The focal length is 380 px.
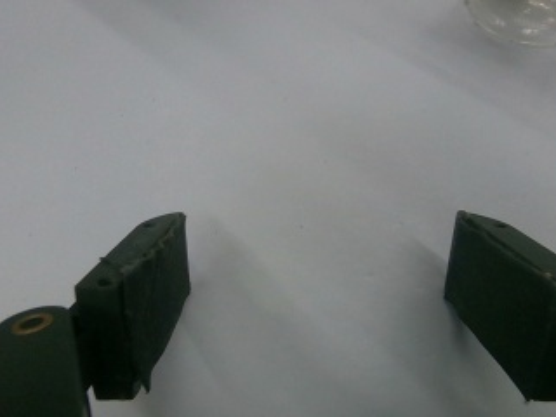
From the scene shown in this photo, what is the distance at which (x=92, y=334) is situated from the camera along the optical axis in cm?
6.3

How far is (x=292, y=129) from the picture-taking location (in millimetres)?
133

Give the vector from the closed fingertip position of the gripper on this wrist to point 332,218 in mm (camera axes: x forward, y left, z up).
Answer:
(4, -7, 4)

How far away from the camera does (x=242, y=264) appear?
11.0cm

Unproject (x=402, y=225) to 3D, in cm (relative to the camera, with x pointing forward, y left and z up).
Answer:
(11.4, -3.8, -0.5)

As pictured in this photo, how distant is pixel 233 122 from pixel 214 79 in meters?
0.02

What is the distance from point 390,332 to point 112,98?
0.415ft

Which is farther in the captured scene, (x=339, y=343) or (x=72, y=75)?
(x=72, y=75)

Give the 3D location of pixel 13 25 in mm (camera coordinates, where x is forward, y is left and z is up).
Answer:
(166, 116, 81)

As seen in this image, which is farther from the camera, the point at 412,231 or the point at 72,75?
the point at 72,75

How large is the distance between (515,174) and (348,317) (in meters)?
0.07

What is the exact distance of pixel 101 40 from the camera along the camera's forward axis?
0.16 meters

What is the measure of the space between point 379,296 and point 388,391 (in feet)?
0.08

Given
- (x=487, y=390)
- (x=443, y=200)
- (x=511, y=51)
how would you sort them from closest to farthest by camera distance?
(x=487, y=390)
(x=443, y=200)
(x=511, y=51)

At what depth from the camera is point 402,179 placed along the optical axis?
121 millimetres

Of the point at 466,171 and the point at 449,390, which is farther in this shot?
the point at 466,171

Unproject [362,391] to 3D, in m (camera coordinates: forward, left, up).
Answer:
(0.093, -0.021, -0.046)

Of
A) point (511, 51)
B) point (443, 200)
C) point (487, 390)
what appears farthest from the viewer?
point (511, 51)

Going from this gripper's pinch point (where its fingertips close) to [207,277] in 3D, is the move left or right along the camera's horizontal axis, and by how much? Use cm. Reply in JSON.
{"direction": "left", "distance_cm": 3.0}

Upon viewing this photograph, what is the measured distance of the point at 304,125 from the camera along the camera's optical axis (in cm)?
13.3

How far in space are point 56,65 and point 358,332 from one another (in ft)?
0.50

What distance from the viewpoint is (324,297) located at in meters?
0.10

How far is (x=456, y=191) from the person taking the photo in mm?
119

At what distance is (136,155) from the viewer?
0.426 feet

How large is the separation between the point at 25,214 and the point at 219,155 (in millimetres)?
64

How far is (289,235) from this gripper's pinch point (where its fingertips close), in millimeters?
7

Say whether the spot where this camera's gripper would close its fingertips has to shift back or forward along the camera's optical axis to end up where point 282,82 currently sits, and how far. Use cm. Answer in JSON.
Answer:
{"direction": "forward", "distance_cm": 3.2}
